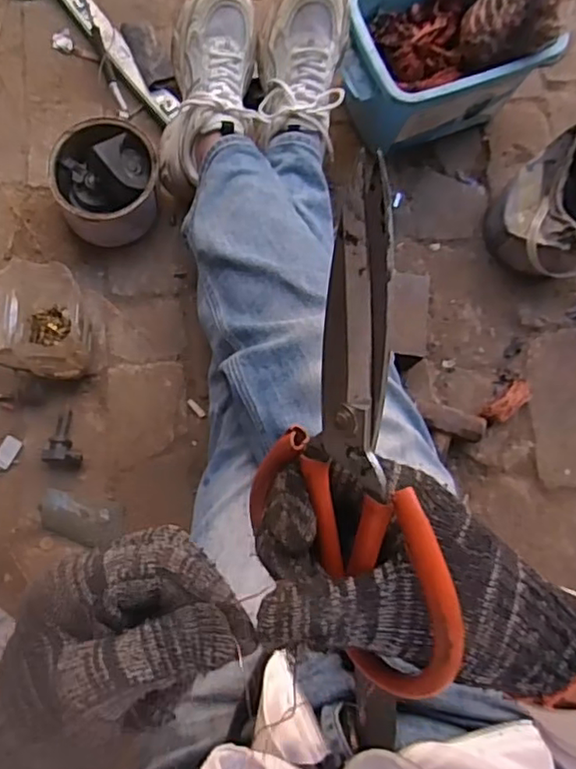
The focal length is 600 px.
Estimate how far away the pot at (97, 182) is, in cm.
84.5
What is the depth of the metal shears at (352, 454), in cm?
21.8
